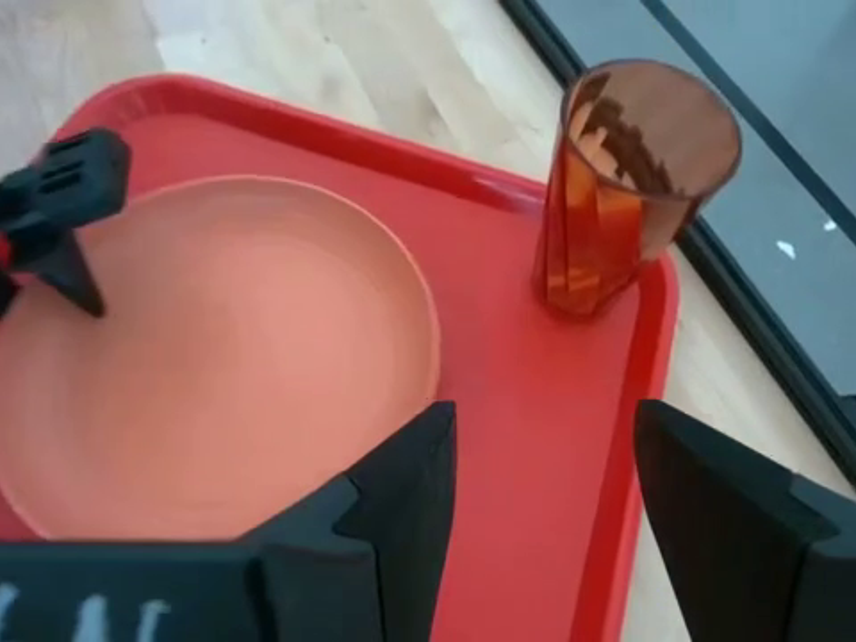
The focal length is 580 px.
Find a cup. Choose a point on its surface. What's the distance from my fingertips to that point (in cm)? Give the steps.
Where the fingertips would meet: pixel (543, 422), depth ≈ 10.9 cm
Cup: pixel (650, 145), depth ≈ 32.7 cm
Ahead = object depth - fingertip depth = 32.7 - 10.9 = 21.8 cm
Right of the fingertips ≈ 8.2 cm
Down from the fingertips ≈ -12.0 cm
Straight-line distance = √(ahead² + right² + down²) = √(21.8² + 8.2² + (-12.0)²) = 26.2 cm
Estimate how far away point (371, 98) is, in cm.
47.5
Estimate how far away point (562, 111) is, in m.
0.282
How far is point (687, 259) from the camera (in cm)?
44.0
